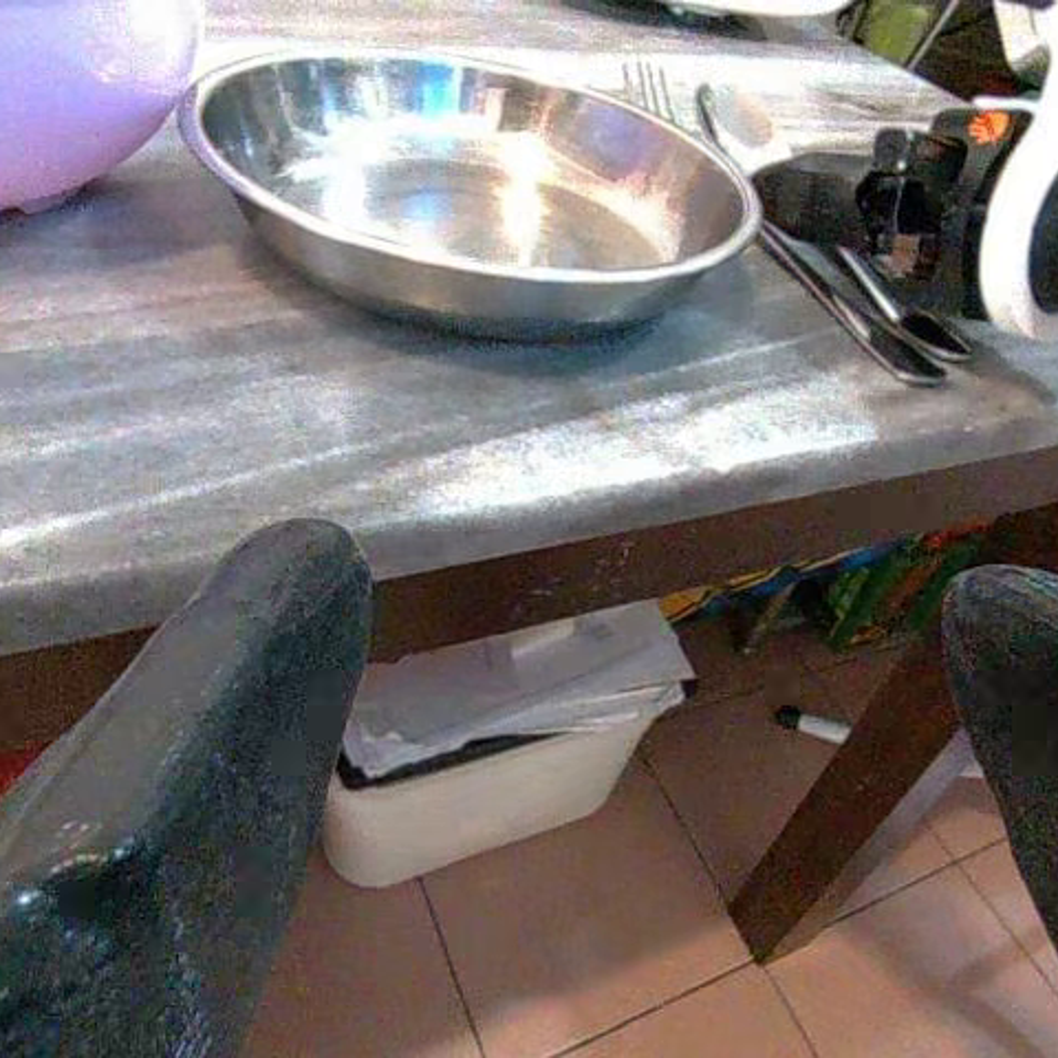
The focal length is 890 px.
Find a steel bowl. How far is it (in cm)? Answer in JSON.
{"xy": [452, 192], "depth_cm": 28.3}
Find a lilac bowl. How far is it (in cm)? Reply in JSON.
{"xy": [18, 100], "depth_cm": 18.8}
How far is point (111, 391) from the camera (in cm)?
19.3
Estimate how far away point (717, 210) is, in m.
0.275
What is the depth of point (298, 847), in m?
0.080
